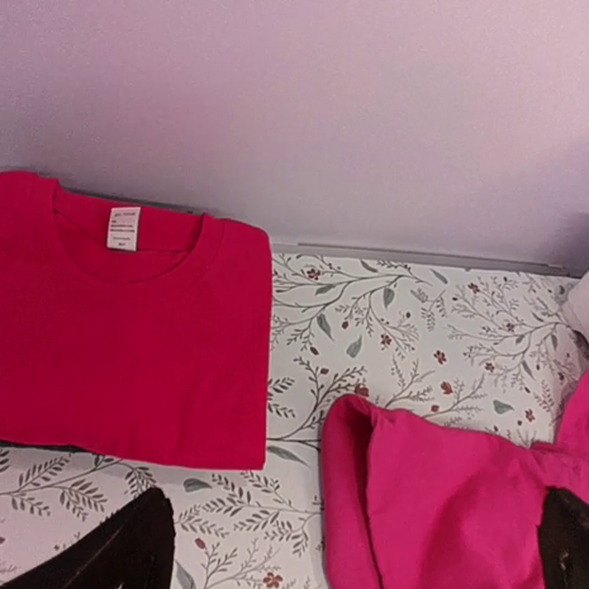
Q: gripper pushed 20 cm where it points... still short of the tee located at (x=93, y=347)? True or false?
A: false
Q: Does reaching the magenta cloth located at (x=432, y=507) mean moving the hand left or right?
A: right
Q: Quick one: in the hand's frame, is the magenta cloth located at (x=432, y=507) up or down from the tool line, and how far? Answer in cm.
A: down: 24.0 cm
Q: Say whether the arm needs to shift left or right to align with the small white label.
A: left
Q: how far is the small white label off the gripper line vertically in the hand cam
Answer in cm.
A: up: 0.8 cm
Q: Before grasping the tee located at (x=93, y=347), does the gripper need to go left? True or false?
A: true
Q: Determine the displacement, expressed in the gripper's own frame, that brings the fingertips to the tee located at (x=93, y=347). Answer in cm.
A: left: 18.2 cm, down: 5.6 cm and forward: 15.7 cm
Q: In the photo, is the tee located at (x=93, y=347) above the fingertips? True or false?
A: true
